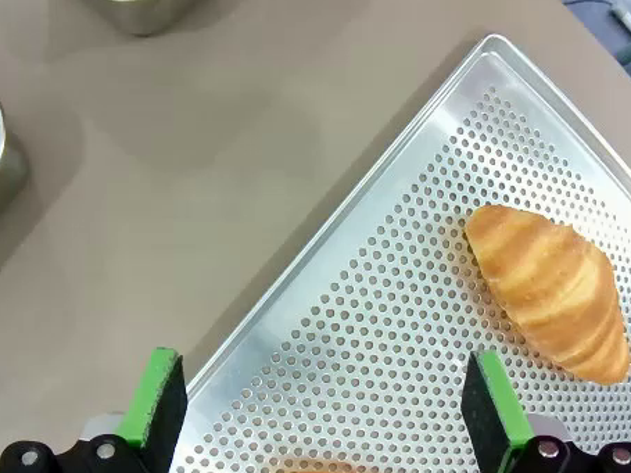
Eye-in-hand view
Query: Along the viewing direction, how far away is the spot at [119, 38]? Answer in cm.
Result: 26.0 centimeters
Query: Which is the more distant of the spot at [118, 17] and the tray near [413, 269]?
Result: the tray near [413, 269]
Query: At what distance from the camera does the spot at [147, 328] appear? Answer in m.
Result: 0.248 meters
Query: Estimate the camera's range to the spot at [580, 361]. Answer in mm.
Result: 256 millimeters
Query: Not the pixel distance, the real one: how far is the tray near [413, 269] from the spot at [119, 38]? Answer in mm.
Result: 215 millimeters
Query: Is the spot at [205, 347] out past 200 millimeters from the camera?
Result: yep
